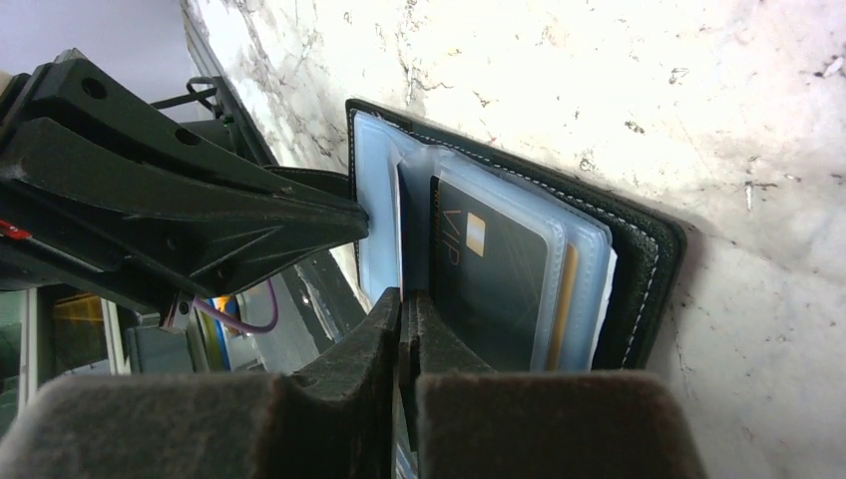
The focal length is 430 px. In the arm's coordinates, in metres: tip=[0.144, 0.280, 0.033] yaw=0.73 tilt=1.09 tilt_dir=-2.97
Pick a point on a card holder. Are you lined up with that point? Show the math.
Card holder: at (650, 241)
Going straight down, the gripper lands at: (458, 279)
Offset right in the image ≈ 0.071 m
Offset up in the image ≈ 0.040 m
Image right, in the arm's axes = (cos(yaw), sin(yaw)) = (cos(0.73), sin(0.73)) = (0.745, 0.667)
Image up, in the arm's axes = (-sin(yaw), cos(yaw)) = (-0.667, 0.745)
Move = offset right × image right + offset up × image up = 0.071 × (0.745, 0.667) + 0.040 × (-0.667, 0.745) = (0.026, 0.077) m
New position = tip + move = (0.144, 0.280) + (0.026, 0.077) = (0.170, 0.357) m
Distance to move = √(0.026² + 0.077²) = 0.081 m
Lined up (within 0.02 m)? 0.081 ≥ 0.02, so no
